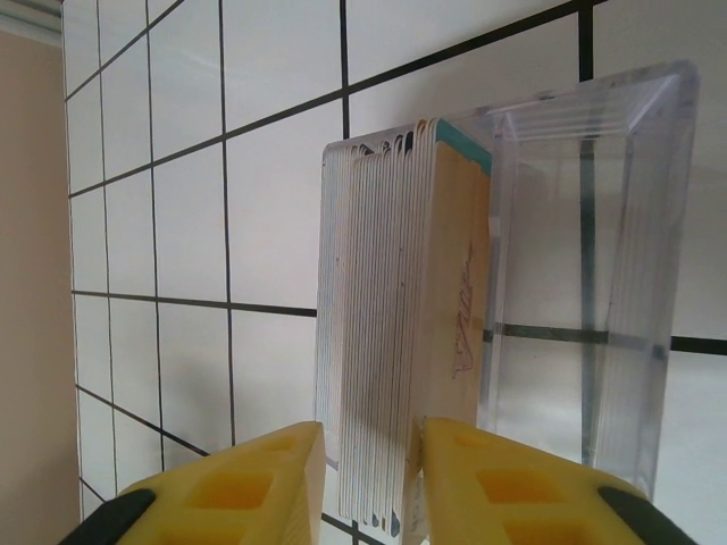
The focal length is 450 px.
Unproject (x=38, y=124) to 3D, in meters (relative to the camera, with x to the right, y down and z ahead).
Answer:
(-0.370, -0.174, 0.505)

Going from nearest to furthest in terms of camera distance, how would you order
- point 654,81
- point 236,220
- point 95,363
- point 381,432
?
point 381,432, point 654,81, point 236,220, point 95,363

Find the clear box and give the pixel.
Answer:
[636,284]

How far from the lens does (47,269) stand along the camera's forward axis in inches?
19.86

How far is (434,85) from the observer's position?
0.168 meters

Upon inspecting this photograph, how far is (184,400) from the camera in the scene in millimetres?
311

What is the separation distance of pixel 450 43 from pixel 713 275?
11.4cm

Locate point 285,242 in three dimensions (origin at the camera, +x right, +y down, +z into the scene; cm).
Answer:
(-4.0, -1.8, 23.0)

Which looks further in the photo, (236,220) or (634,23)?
(236,220)

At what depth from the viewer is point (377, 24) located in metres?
0.185

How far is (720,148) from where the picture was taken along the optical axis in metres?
0.113

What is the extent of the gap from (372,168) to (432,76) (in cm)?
7.9

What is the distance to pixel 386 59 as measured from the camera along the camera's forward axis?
0.182 m

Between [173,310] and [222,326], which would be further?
[173,310]

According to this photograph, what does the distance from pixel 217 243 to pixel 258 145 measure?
68mm

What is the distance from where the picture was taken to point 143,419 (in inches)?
14.20

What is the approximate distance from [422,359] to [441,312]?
0.040 ft

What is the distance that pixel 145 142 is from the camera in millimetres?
337
